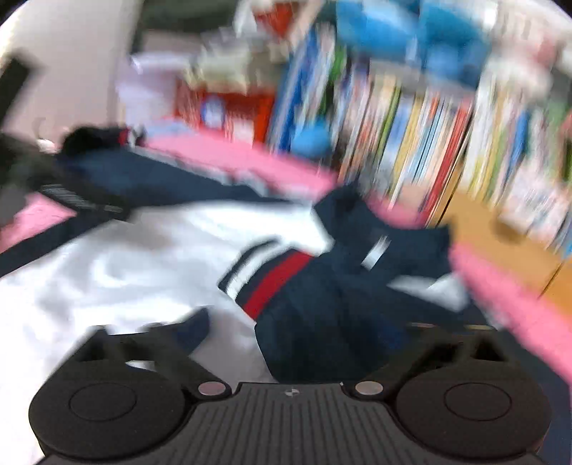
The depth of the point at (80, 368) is 50 mm.
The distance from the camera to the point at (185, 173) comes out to 363 mm.
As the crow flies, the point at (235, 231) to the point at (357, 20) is 434 mm.
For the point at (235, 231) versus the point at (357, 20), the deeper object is the point at (357, 20).
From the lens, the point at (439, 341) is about 75 mm away.
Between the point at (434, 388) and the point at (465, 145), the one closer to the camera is the point at (434, 388).
